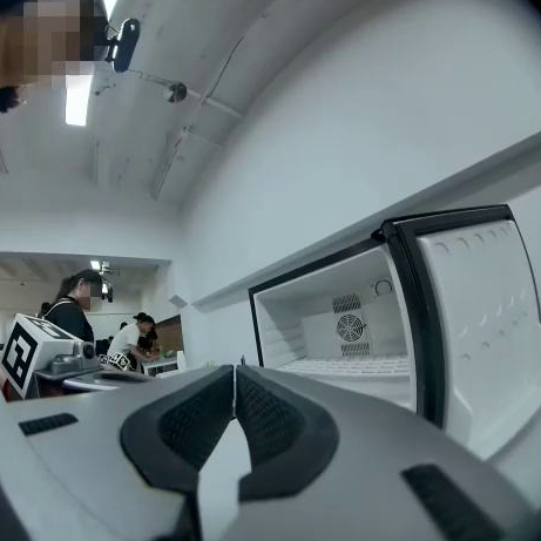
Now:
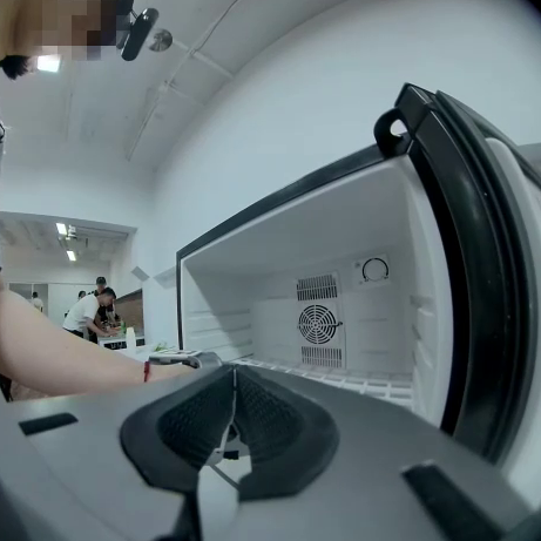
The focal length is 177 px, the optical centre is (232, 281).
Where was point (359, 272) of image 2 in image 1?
[373, 290]
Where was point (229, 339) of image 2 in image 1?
[288, 346]
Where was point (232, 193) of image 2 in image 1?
[262, 226]
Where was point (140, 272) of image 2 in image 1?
[178, 300]
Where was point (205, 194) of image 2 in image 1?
[236, 227]
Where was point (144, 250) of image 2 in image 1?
[182, 280]
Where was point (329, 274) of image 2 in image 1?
[353, 293]
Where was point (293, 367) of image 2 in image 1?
[335, 361]
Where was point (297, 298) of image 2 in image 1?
[334, 311]
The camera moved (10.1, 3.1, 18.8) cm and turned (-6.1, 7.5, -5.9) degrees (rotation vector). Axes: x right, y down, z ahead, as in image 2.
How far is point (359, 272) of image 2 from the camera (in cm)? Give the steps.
In image 1: (373, 290)
Lens distortion: too large to triangulate
Depth by eye ≈ 28.4 cm
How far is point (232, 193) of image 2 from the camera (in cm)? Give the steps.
In image 1: (262, 226)
Lens distortion: too large to triangulate
Depth by eye ≈ 104.4 cm
